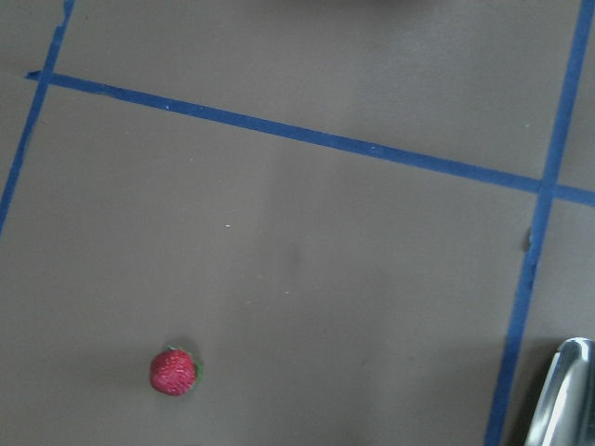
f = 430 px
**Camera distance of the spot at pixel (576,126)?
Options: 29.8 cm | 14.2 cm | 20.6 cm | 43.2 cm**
29.8 cm

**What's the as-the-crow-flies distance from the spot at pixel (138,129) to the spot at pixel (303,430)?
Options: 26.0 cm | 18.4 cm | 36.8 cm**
26.0 cm

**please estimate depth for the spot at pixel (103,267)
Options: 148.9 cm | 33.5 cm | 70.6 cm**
33.5 cm

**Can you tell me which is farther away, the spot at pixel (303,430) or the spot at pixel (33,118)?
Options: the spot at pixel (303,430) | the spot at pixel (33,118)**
the spot at pixel (33,118)

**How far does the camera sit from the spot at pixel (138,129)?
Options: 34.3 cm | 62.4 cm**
34.3 cm

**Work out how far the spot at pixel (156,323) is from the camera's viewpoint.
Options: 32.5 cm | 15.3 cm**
32.5 cm

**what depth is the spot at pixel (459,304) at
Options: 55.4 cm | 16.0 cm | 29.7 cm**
29.7 cm

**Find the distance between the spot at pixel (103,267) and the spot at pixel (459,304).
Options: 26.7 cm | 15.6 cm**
26.7 cm

